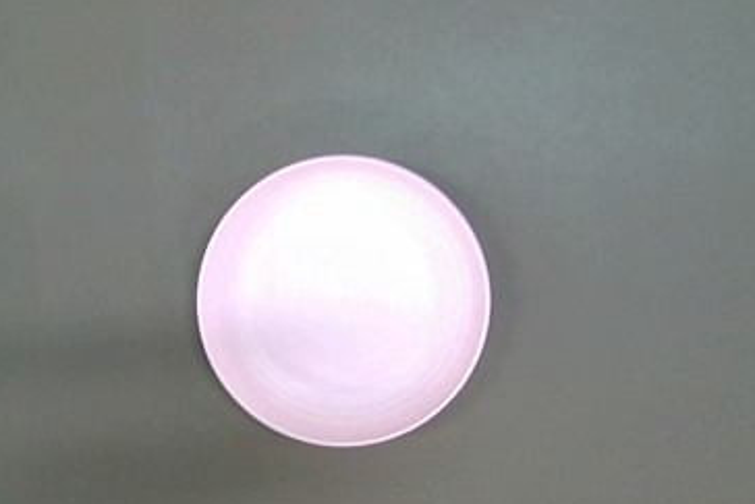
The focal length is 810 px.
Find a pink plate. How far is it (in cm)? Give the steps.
Pixel: (345, 283)
Edge pixels: (198, 300), (488, 300)
Apparent span = 488 - 198 = 290 px
Physical span ≈ 19.6 cm
Distance from the camera = focal length * physical span / apparent span = 810 * 19.6 / 290 = 54.7 cm
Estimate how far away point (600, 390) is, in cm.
57.5
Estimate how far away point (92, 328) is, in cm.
56.6
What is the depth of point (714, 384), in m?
0.575
